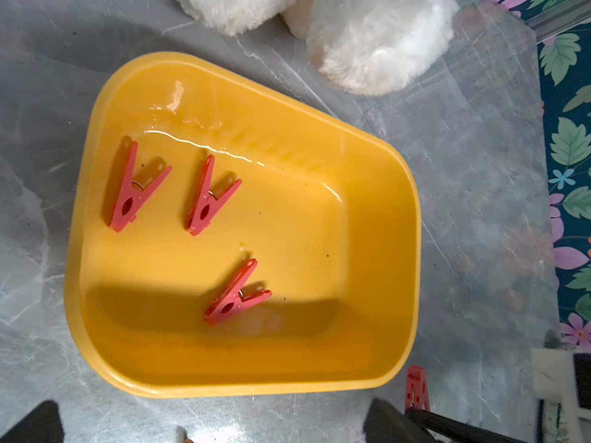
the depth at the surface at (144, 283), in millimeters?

About 193 millimeters.

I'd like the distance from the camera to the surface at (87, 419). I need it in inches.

About 6 inches.

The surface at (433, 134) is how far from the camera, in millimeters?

About 436 millimeters.

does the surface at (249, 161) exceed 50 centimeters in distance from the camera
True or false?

False.

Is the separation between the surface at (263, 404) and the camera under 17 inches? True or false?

True.

